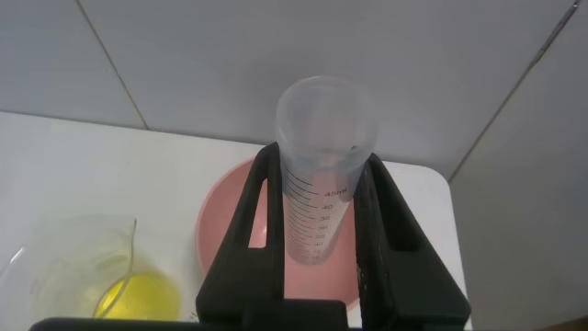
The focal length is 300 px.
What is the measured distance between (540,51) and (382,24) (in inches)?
5.04

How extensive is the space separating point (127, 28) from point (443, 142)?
0.345 m

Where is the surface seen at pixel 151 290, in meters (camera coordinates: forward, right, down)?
(0.272, -0.129, 0.111)

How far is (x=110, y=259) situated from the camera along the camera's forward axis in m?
0.291

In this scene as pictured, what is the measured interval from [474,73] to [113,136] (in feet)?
1.384

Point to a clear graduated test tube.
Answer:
(323,184)

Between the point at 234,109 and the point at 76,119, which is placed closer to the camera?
the point at 234,109

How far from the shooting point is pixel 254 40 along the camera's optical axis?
271mm

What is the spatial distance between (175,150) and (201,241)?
18.8cm

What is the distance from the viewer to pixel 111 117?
395mm

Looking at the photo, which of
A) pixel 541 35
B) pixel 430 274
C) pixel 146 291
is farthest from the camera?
pixel 146 291

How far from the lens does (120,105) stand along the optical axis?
1.224 ft

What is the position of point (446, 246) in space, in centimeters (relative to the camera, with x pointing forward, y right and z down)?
(30.0, 15.6, 7.9)

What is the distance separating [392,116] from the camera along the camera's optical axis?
0.313 meters

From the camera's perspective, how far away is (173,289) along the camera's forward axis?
27.3 cm

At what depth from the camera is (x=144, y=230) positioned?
0.311 meters

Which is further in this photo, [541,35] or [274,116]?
[274,116]

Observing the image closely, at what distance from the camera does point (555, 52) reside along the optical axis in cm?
23.4
